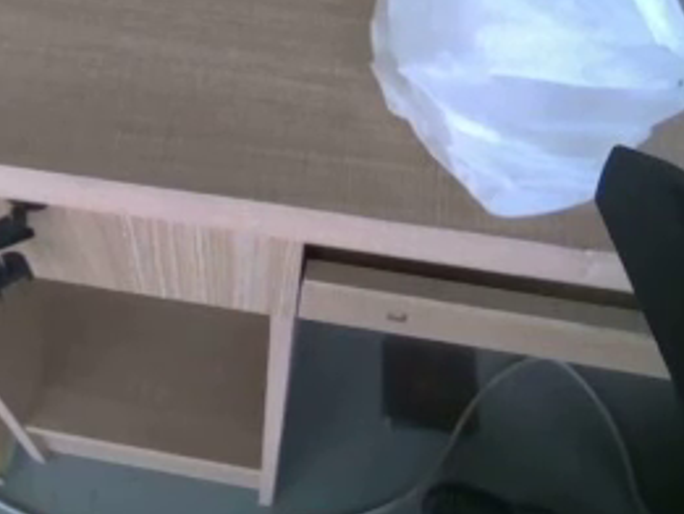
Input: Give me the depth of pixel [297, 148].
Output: About 41 centimeters.
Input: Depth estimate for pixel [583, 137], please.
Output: It's 36 centimeters away.
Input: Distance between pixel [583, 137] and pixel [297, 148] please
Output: That's roughly 13 centimeters.
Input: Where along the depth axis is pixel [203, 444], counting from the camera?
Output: Roughly 95 centimeters.
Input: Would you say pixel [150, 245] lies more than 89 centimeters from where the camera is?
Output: no
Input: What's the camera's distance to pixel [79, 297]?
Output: It's about 99 centimeters away.
